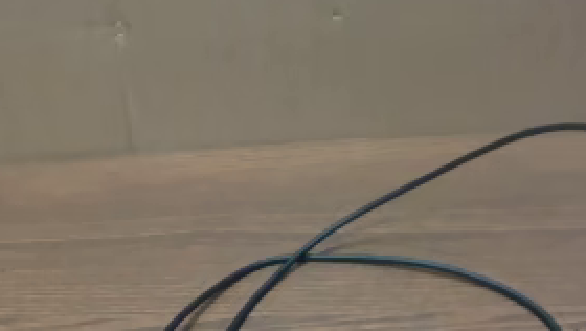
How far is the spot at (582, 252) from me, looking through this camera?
About 455 mm.
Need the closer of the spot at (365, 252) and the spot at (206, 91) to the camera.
The spot at (365, 252).
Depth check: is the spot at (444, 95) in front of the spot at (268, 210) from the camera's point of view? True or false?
False.
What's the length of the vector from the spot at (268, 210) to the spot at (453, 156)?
About 169 mm.
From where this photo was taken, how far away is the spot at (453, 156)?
About 592 mm.
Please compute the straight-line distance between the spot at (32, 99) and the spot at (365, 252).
About 358 mm.
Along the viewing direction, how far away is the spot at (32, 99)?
About 627 mm.
